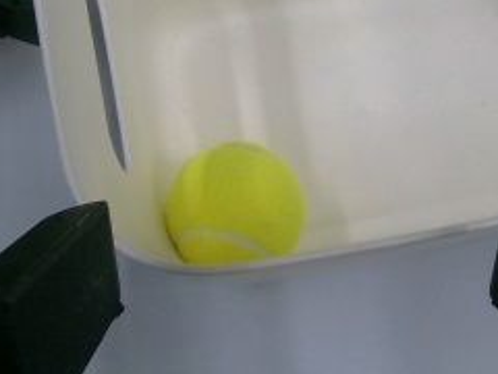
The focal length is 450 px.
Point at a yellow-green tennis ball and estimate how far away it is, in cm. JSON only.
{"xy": [235, 198], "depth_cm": 20.4}
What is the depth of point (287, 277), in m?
0.256
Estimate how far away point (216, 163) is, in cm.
20.8
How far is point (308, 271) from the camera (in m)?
0.257
